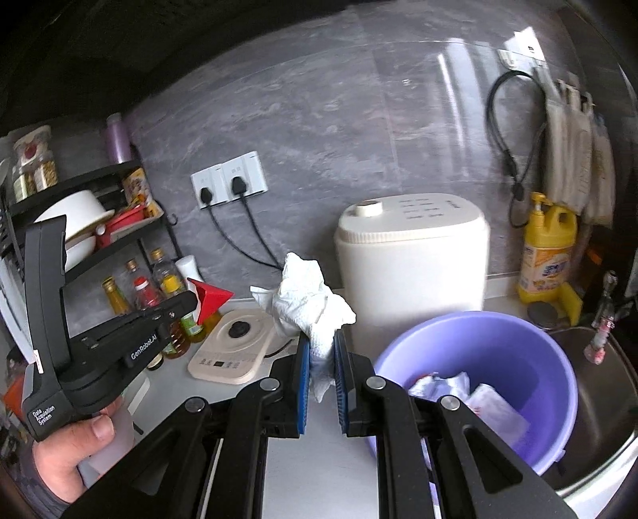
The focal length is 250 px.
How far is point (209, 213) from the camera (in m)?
0.519
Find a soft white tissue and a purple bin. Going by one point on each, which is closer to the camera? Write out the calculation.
Soft white tissue: pixel (304, 305), depth: about 12.1 cm
Purple bin: pixel (503, 352), depth: about 20.4 cm
Depths: 12.1 < 20.4
Answer: soft white tissue
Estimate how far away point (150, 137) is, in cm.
44.3
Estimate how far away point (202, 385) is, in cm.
42.9
